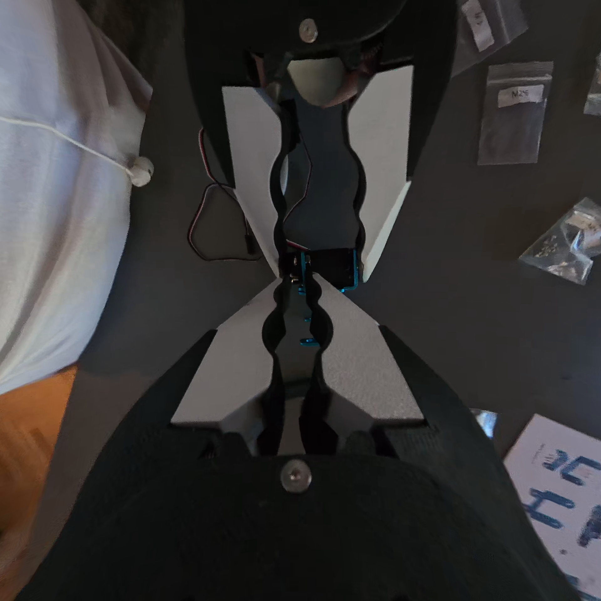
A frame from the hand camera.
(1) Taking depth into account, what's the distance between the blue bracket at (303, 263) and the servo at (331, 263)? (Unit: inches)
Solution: roughly 0.7 in
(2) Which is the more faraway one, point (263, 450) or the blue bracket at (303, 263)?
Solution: point (263, 450)
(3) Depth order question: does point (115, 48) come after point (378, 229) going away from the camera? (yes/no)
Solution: yes
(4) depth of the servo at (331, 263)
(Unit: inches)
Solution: roughly 6.0 in
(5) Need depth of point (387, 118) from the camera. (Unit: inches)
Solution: roughly 4.0 in
